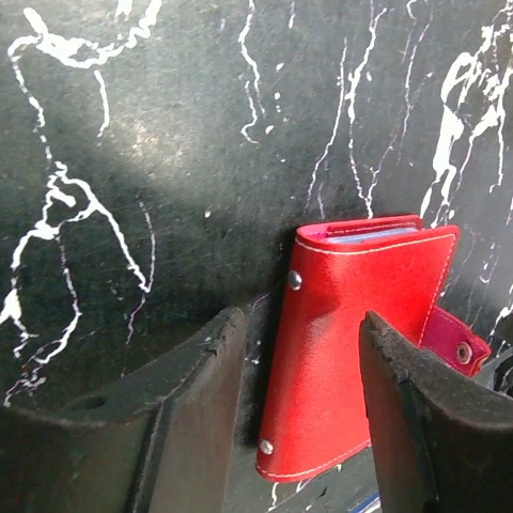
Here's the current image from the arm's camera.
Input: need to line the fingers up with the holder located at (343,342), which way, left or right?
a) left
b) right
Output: b) right
